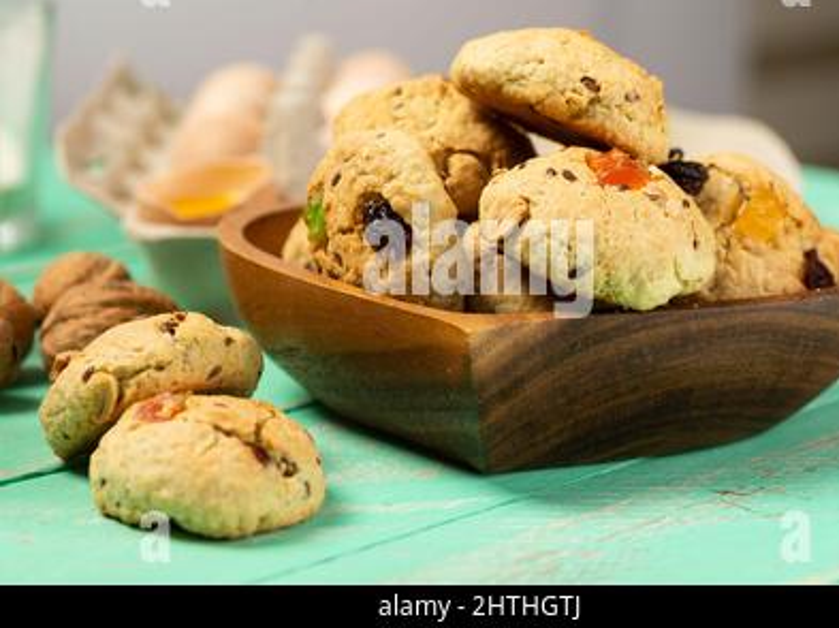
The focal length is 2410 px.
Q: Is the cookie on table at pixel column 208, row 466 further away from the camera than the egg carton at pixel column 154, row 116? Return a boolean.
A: False
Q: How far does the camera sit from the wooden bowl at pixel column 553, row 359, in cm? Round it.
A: 64 centimeters.
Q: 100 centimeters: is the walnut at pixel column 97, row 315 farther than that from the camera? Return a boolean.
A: False
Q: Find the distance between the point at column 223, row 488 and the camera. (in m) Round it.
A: 0.61 meters or so.
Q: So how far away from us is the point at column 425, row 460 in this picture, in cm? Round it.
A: 68 centimeters or so.
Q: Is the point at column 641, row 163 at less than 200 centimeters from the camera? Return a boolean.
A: True
